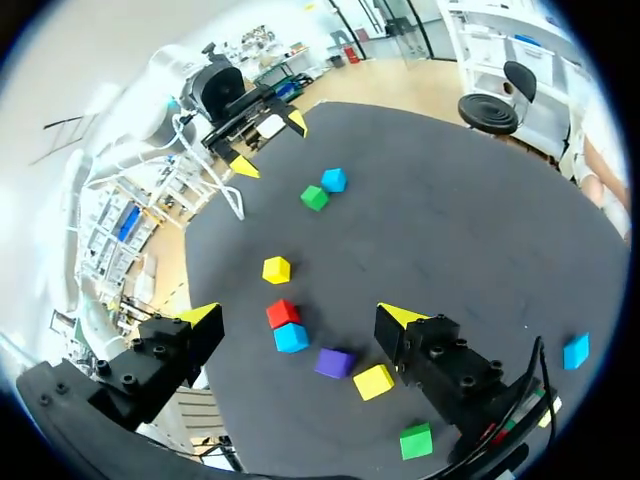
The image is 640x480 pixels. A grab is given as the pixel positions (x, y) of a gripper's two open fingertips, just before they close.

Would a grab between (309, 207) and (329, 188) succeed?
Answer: No

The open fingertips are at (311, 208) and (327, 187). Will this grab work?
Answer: No

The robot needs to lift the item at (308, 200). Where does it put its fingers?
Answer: [[300, 212], [324, 187]]

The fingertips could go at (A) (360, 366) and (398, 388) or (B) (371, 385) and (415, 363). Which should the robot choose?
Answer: A

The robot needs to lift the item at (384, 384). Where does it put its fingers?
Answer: [[355, 390], [398, 368]]

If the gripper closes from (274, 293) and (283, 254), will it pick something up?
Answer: Yes

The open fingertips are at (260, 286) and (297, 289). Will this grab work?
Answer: No

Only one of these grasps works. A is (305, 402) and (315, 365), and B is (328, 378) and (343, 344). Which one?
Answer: B

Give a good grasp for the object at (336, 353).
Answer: [[333, 383], [345, 342]]

